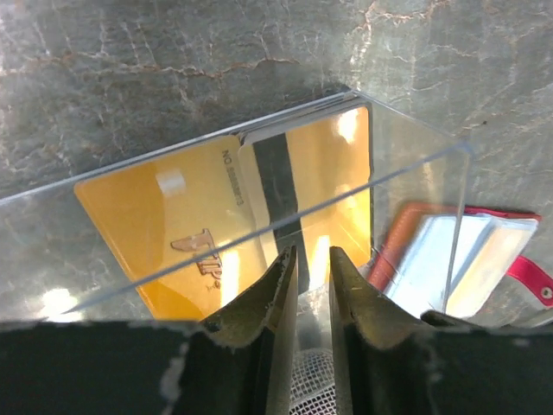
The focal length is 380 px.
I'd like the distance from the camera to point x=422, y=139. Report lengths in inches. Approximately 7.2in
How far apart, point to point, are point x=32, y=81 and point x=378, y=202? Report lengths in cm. Approximately 15.2cm
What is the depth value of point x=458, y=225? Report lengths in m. Approximately 0.220m
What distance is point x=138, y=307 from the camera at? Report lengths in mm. Approximately 168mm
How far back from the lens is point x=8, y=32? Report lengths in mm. Approximately 107mm
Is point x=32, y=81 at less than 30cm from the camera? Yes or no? Yes
